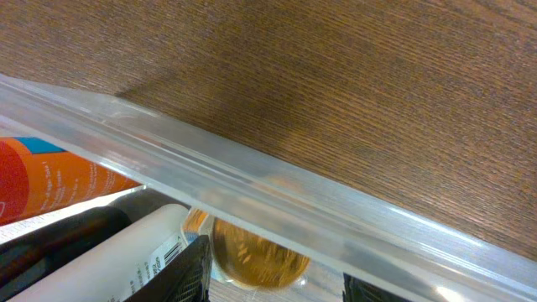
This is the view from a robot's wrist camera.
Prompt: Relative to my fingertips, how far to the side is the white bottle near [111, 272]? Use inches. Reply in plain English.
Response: The lateral move that lines the hand up with the white bottle near [111, 272] is 2.0 inches to the left.

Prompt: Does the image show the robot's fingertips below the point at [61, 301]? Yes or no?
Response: No.

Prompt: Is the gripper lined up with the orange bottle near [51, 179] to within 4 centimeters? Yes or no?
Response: no

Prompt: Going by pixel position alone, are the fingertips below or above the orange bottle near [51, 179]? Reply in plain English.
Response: In the 2D image, the fingertips are below the orange bottle near [51, 179].

